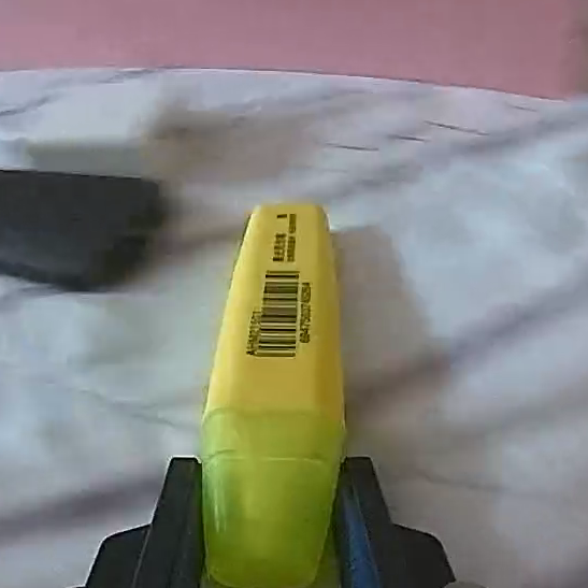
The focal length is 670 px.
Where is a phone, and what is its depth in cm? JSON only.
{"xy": [37, 225], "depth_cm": 17.4}
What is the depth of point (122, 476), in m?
0.123
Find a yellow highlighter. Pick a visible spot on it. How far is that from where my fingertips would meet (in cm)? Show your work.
Where the fingertips would meet: at (269, 497), depth: about 12.9 cm
Yellow highlighter: at (275, 395), depth: about 11.0 cm
Forward = object depth - fingertip depth = 11.0 - 12.9 = -1.9 cm
Right of the fingertips: about 0.1 cm
Down from the fingertips: about -2.3 cm
Straight-line distance = sqrt(forward^2 + right^2 + down^2) = sqrt((-1.9)^2 + 0.1^2 + (-2.3)^2) = 3.0 cm
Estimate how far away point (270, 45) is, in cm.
24.4
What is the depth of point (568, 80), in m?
0.209
